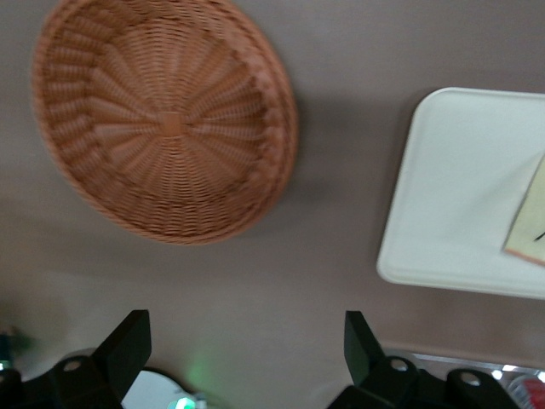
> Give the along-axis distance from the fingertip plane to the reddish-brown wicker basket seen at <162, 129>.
10.3 inches
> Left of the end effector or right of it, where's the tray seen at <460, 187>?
Right
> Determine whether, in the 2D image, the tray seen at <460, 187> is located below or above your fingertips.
Above
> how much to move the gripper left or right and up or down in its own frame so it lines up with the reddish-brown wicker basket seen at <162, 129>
Left by 4.9 inches, then up by 4.3 inches
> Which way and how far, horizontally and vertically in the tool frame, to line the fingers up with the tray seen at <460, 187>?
Right by 9.6 inches, then up by 1.5 inches
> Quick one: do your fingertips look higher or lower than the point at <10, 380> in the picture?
Higher
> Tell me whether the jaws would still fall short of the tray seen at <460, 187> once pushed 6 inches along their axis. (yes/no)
Yes
